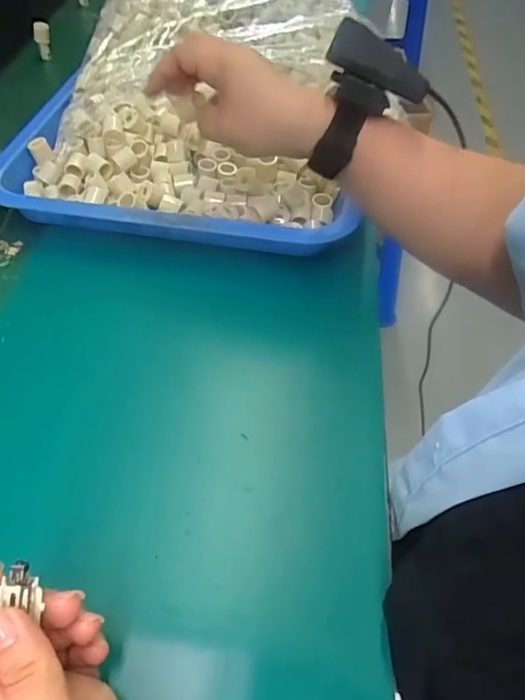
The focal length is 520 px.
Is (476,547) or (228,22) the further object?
(228,22)

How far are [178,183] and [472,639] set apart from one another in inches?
16.98

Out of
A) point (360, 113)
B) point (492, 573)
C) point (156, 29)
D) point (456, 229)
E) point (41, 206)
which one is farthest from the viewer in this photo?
point (156, 29)

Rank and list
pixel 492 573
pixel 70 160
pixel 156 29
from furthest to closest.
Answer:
pixel 156 29, pixel 70 160, pixel 492 573

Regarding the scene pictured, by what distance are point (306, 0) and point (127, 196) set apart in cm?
41.8

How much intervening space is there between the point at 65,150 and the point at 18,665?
1.478 ft

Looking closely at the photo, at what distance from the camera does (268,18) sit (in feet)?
2.12

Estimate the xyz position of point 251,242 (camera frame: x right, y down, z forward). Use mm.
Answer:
(-10, -88, 435)

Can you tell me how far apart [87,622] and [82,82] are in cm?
54.9

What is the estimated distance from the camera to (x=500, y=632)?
187mm

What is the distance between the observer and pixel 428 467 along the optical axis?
0.884 ft

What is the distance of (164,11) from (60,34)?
1.311ft

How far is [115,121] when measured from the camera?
19.46 inches

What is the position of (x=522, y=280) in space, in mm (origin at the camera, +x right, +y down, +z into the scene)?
(168, -45, 357)

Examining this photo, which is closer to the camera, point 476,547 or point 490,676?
point 490,676

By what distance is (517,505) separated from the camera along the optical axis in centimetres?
21.0

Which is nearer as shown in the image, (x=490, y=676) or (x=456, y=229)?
(x=490, y=676)

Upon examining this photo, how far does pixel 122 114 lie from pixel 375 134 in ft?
0.89

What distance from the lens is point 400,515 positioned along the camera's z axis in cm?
29.6

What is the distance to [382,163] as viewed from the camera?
384mm

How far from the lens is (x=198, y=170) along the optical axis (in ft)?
1.68

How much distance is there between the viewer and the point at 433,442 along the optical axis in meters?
0.27

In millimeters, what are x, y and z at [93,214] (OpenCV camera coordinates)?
(-145, -115, 443)
